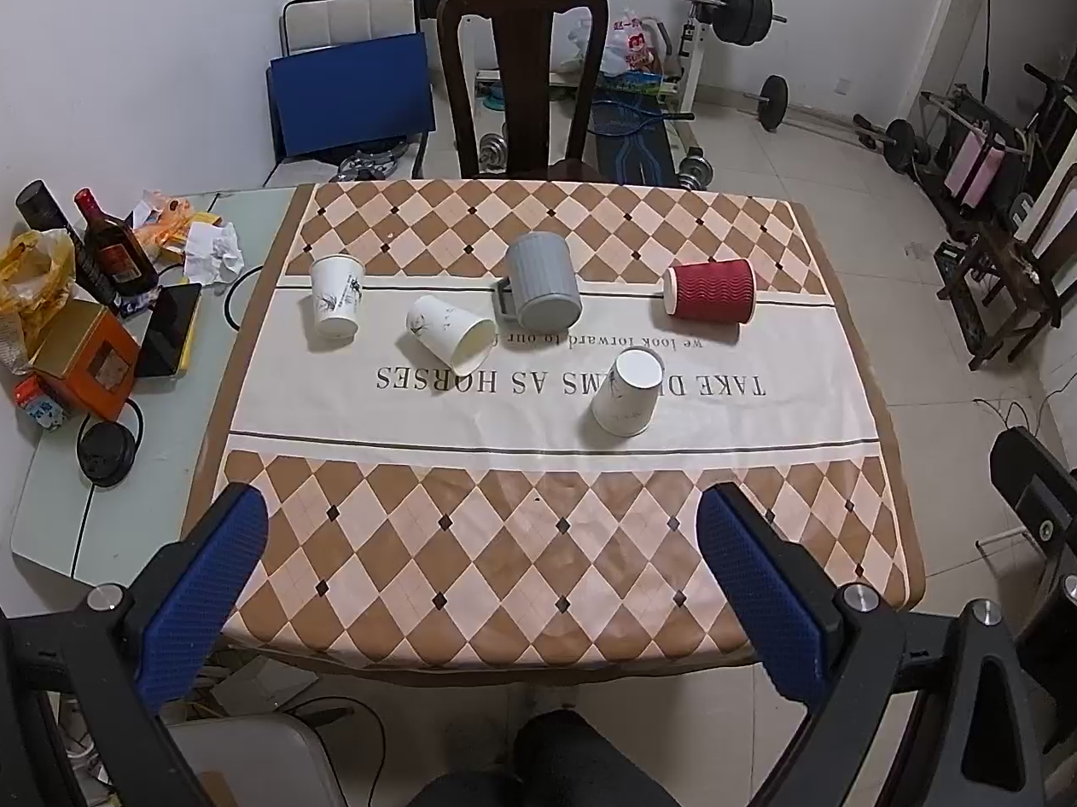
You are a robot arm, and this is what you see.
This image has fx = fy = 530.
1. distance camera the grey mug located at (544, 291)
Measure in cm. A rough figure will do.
61 cm
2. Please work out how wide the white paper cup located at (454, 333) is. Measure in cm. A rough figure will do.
6 cm
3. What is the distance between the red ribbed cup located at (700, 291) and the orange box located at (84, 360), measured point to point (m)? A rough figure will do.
0.80 m
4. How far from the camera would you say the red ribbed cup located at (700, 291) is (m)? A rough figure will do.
0.63 m
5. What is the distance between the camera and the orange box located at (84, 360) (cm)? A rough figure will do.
53 cm
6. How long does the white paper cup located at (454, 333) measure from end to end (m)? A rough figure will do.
0.11 m
